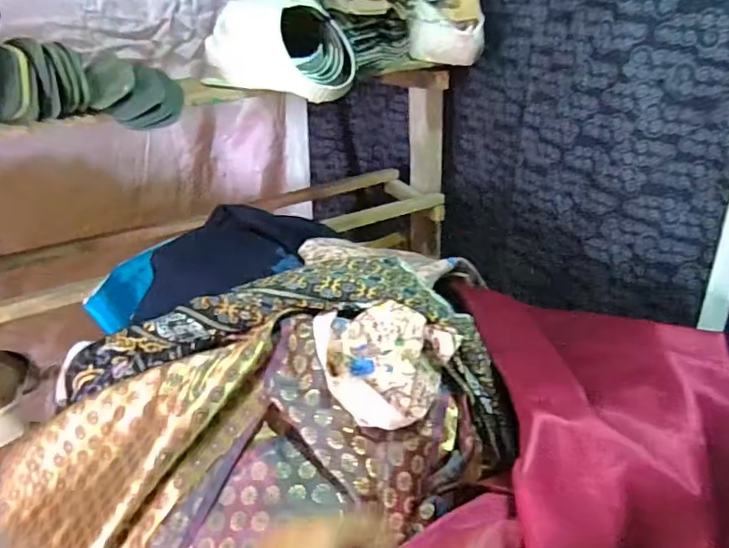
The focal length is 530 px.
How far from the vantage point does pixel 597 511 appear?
0.40 m

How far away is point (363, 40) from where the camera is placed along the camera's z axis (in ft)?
2.55

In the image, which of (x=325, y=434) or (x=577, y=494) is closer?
(x=577, y=494)

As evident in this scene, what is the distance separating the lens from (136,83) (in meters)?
0.67

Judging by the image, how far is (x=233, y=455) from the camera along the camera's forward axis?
1.615ft

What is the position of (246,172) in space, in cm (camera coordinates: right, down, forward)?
(-28.5, -24.3, 127.5)

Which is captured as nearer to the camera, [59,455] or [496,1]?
[59,455]

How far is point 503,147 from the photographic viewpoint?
0.93m

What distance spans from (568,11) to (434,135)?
32.7 centimetres

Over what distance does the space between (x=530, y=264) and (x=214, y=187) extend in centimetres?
74.5

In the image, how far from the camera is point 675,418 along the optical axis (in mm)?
473

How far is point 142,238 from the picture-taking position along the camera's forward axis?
92.0cm

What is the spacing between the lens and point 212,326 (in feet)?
1.87

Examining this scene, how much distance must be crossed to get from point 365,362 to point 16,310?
0.51 metres

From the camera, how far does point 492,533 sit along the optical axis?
449 millimetres

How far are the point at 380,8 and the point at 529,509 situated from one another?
67.0 cm

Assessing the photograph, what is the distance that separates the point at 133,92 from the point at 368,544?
1.941 ft

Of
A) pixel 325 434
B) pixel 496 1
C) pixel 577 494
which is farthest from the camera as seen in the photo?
pixel 496 1

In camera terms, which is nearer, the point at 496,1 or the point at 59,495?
the point at 59,495

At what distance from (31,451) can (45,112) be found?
389mm

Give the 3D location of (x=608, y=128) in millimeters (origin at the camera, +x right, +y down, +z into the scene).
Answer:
(331, -197, 718)

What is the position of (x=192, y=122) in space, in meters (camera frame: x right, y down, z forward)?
(-0.383, -0.339, 1.181)

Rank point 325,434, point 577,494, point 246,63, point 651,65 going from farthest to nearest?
point 246,63
point 651,65
point 325,434
point 577,494
